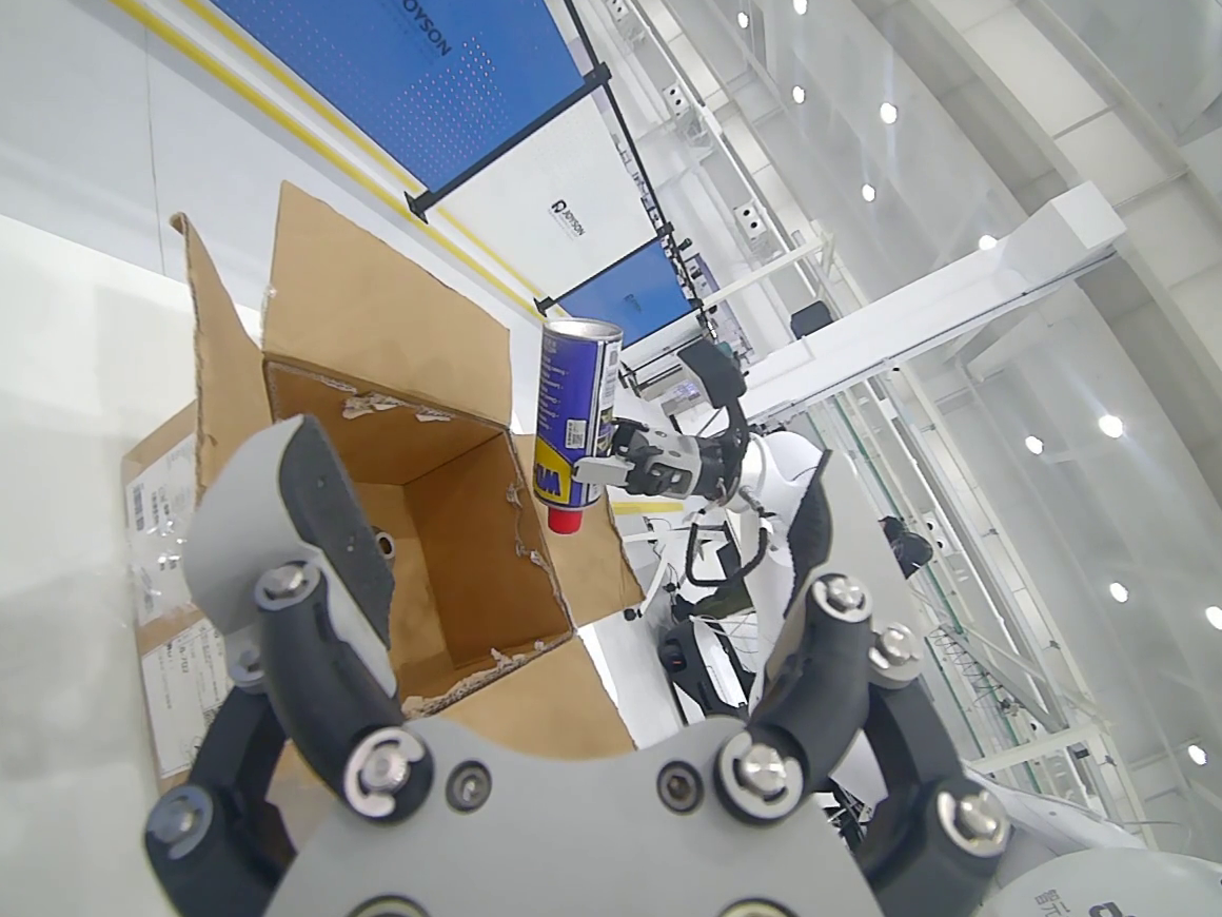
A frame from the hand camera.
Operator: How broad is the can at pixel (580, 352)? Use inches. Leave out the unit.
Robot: 2.5
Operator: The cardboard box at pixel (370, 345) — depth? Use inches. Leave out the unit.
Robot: 15.2
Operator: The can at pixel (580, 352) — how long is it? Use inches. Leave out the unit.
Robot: 7.5
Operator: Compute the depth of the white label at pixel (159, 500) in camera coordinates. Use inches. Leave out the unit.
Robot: 12.8
